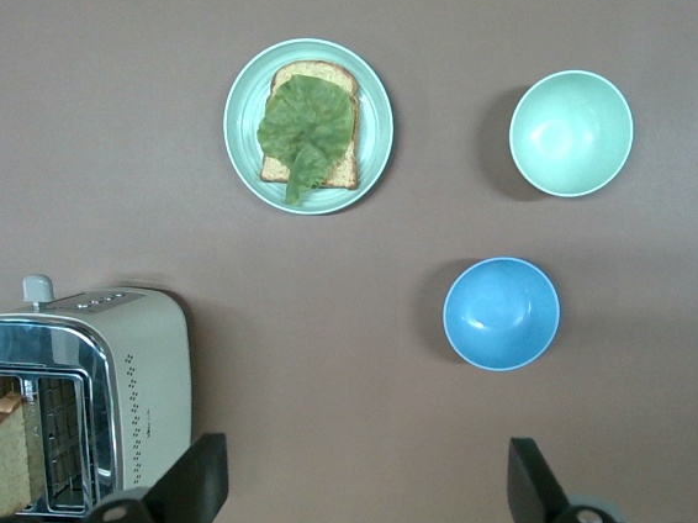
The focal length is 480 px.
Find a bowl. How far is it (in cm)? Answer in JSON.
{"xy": [571, 126], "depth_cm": 55.9}
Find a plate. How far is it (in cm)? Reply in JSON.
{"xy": [244, 107], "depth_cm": 56.9}
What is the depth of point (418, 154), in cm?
58.4
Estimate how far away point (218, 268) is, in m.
0.611
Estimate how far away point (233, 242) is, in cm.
60.6
